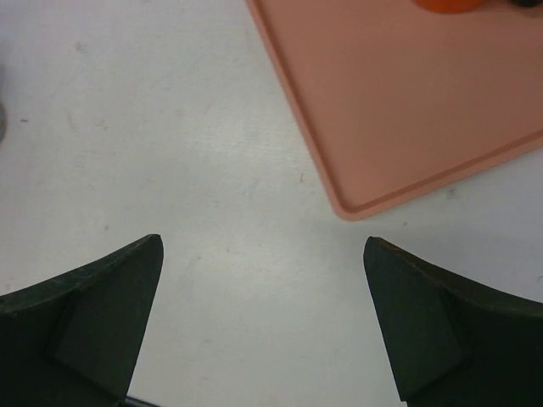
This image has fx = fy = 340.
Q: Pick the nearer of the spot at (330, 129) and the spot at (143, 300).
1. the spot at (143, 300)
2. the spot at (330, 129)
A: 1.
Q: Which is the more faraway one, the salmon tray @ (407, 111) or the spot at (465, 315)?
1. the salmon tray @ (407, 111)
2. the spot at (465, 315)
A: 1.
Q: Which is at a greater distance from the camera, the spot at (532, 168) or the spot at (116, 339)?
1. the spot at (116, 339)
2. the spot at (532, 168)
A: 2.
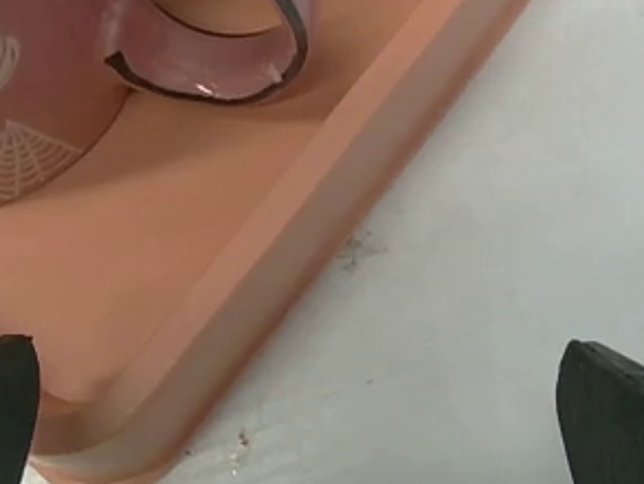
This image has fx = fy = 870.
Q: Pick the nearer of the salmon tray @ (363, 124) and the spot at (559, 25).
1. the spot at (559, 25)
2. the salmon tray @ (363, 124)
A: 2.
Q: Which is the more faraway one, the spot at (5, 64) or the spot at (537, 460)?
1. the spot at (5, 64)
2. the spot at (537, 460)
A: 2.
Q: Which is at a greater distance from the camera, the spot at (75, 348) or the spot at (497, 117)?
1. the spot at (497, 117)
2. the spot at (75, 348)
A: 1.
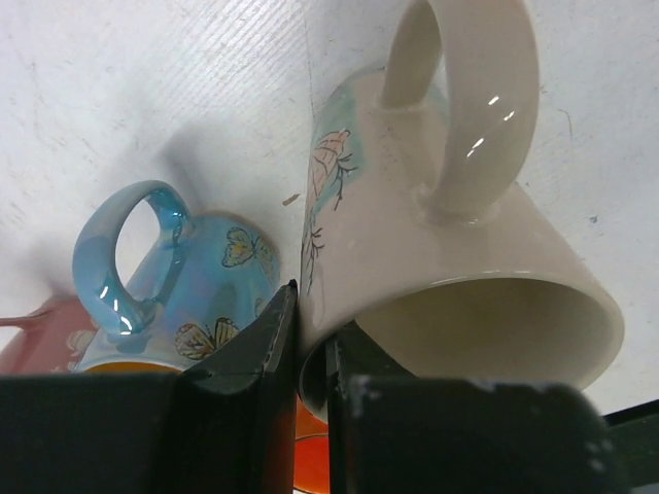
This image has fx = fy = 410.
Q: Pick the nearer of the spot at (323, 240) and the spot at (463, 395).
1. the spot at (323, 240)
2. the spot at (463, 395)
A: 2.
Q: Which is the more faraway one, the spot at (614, 37) or the spot at (482, 151)?
1. the spot at (482, 151)
2. the spot at (614, 37)
A: 2.
Q: Which is at a greater distance from the camera, the spot at (251, 282) or the cream mug @ (396, 226)?
1. the spot at (251, 282)
2. the cream mug @ (396, 226)
A: 1.
